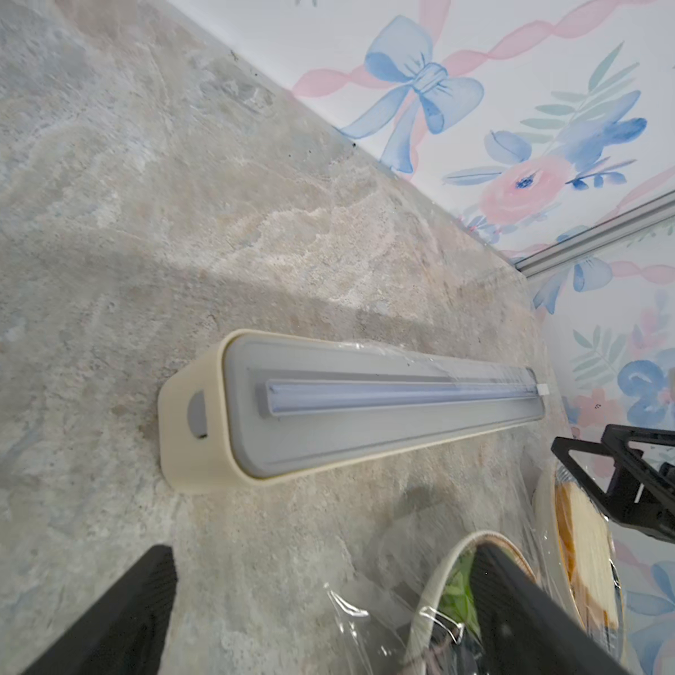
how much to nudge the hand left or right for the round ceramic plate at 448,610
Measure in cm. 7.0 cm right
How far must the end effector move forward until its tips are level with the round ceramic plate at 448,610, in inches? approximately 2.6 in
